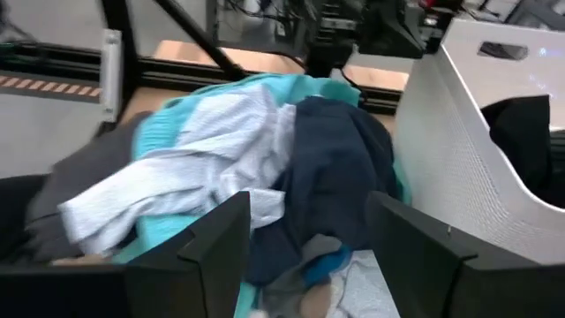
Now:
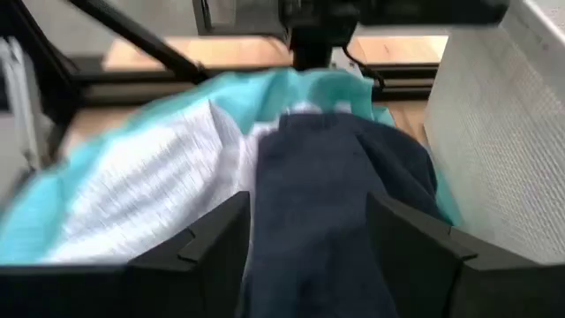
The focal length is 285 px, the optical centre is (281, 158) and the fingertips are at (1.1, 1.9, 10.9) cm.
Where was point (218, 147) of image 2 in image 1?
[266, 110]
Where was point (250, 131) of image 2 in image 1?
[282, 106]
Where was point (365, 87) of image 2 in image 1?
[355, 93]
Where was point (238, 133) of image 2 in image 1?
[276, 106]
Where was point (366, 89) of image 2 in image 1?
[355, 95]
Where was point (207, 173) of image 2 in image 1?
[260, 123]
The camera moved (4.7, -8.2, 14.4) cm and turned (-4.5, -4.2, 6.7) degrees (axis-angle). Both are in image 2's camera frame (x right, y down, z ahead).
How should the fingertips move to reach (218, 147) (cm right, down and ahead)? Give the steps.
In image 1: (266, 110)
Lens distortion: small
With the camera's turn undone = (266, 110) rotated by (4.5, 4.2, -6.7) degrees = (280, 88)
Disparity in x = 280 - 218 = 62 px
Pixels from centre = 280 - 281 = -1 px
Depth = (focal length · move right - pixels from centre · move ahead) / disparity = (285 · 4.7 - (-1) · 14.4) / 62 = (1339.5 - (-14.4)) / 62 = 1353.9 / 62 = 21.8 cm
Right of the camera = (x - centre x) · depth / focal length = (218 - 281) · 21.8 / 285 = -4.8 cm
Down from the camera = (y - centre y) · depth / focal length = (147 - 158) · 21.8 / 285 = -0.8 cm
From the fingertips = (right, down, depth) - fingertips = (-4.8, -0.8, 21.8) - (1.1, 1.9, 10.9) = (-5.9, -2.7, 10.9) cm
Between the fingers? no
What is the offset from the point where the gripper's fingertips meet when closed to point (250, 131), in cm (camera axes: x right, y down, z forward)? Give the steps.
In image 1: (282, 106)
Lens distortion: small
With the camera's turn undone = (282, 106) rotated by (4.5, 4.2, -6.7) degrees = (296, 81)
Disparity in y = 81 - 131 = -50 px
Pixels from centre = 81 - 158 = -77 px
Depth = (focal length · move down - pixels from centre · move ahead) / disparity = (285 · (-8.2) - (-77) · 14.4) / (-50) = (-2337 - (-1108.8)) / (-50) = -1228.2 / (-50) = 24.6 cm
Right of the camera = (x - centre x) · depth / focal length = (250 - 281) · 24.6 / 285 = -2.7 cm
Down from the camera = (y - centre y) · depth / focal length = (131 - 158) · 24.6 / 285 = -2.3 cm
From the fingertips = (right, down, depth) - fingertips = (-2.7, -2.3, 24.6) - (1.1, 1.9, 10.9) = (-3.8, -4.2, 13.7) cm
Between the fingers? no
